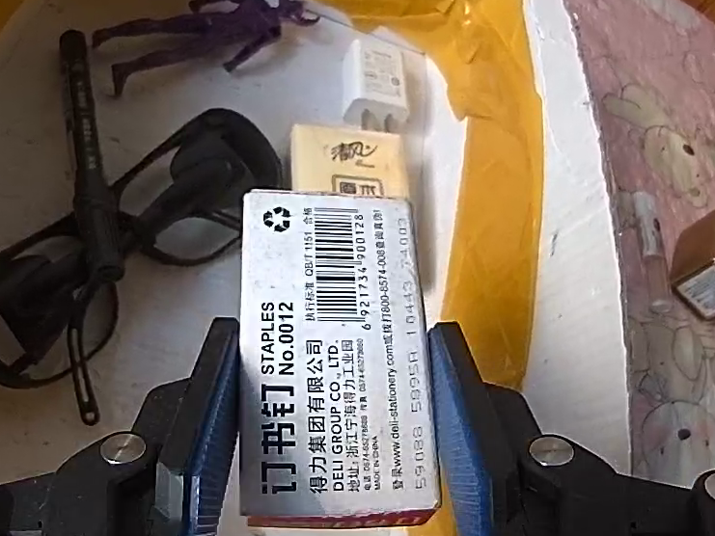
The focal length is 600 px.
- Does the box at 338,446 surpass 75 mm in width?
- No.
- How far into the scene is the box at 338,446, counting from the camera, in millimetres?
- 101 mm.
